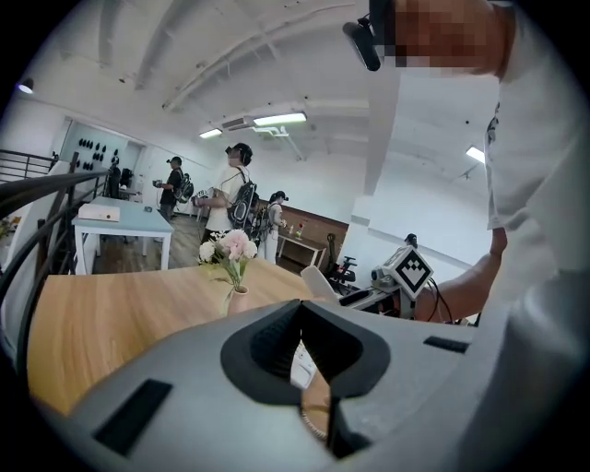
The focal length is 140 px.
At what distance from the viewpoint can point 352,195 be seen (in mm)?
3055

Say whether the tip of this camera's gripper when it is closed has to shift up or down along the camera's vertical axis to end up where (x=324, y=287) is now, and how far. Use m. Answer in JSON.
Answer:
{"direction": "down", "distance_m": 0.040}

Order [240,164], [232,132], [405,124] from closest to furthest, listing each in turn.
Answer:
1. [240,164]
2. [405,124]
3. [232,132]

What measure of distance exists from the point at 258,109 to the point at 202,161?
3310 mm

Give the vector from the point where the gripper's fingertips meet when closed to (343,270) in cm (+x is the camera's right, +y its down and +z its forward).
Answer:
(79.8, 59.8, 222.2)

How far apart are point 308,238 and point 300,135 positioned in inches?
100.77

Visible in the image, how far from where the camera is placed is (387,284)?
0.203 m

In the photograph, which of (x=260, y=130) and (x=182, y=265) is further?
(x=260, y=130)

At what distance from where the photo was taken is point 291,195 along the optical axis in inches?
143.59

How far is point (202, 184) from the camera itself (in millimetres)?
4640

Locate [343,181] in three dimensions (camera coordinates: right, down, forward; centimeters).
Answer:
(110.5, -126.0, 314.7)

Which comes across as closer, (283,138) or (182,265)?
(182,265)

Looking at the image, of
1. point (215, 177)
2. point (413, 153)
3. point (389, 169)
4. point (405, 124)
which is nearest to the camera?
point (405, 124)

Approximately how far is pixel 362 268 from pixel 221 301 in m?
3.040

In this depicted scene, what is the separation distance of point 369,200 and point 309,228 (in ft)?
5.010

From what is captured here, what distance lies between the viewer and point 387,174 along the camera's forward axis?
2.676m

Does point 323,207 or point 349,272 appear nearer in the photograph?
point 349,272

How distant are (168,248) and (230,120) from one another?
13.503ft

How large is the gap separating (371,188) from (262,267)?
2358 mm

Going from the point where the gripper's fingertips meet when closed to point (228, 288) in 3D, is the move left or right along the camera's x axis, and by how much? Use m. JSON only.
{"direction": "left", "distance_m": 0.312}

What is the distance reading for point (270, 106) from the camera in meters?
2.354

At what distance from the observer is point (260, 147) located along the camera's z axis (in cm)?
398.5

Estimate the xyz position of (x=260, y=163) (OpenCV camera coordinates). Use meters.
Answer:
(-1.176, -2.230, 4.098)

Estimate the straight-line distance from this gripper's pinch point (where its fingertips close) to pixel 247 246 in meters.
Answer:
0.282

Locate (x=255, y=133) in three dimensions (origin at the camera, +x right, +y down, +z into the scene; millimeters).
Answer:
(-1144, -2767, 3276)

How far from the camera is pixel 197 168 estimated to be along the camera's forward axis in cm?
432.0

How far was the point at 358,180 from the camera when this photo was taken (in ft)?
9.871
